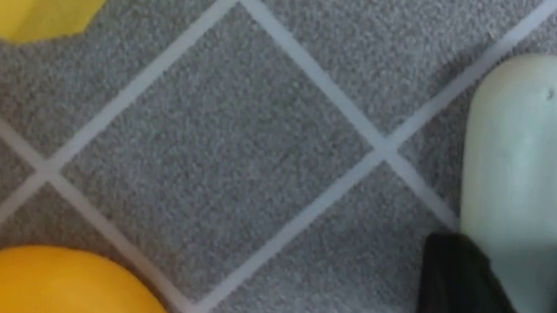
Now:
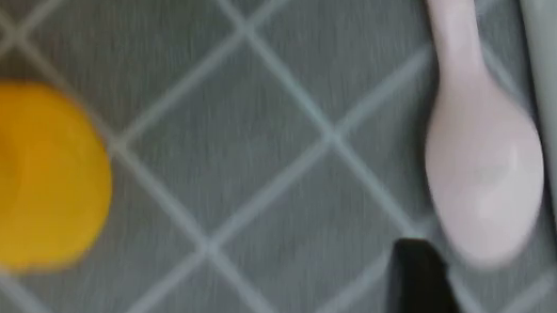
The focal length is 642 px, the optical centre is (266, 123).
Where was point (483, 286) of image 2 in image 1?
out of view
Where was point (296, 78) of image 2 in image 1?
[460, 218]
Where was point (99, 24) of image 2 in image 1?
[167, 149]
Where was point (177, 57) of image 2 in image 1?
[281, 192]
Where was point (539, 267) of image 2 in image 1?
out of view
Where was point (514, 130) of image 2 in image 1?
out of view
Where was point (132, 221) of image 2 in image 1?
out of view
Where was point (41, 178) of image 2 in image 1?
out of view
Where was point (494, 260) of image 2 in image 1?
out of view
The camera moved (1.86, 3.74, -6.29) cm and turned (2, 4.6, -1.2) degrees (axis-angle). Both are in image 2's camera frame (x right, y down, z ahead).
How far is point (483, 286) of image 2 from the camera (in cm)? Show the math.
Match in image 1: out of view, so can't triangulate
Depth by eye ≈ 20.7 cm
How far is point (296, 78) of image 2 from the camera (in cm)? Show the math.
Match in image 1: (460, 218)
Lens distortion: small
Corrected for the turn = (460, 218) rotated by (-2, -4.6, 1.2) degrees = (404, 242)
Parallax in y = 242 - 78 = 164 px
Pixels from centre = 242 - 123 = 119 px
Depth = (focal length * move down - pixels from centre * move ahead) / parallax = (642 * 3.74 - 119 * (-6.29)) / 164 = (2401.08 - (-748.51)) / 164 = 3149.59 / 164 = 19.2 cm
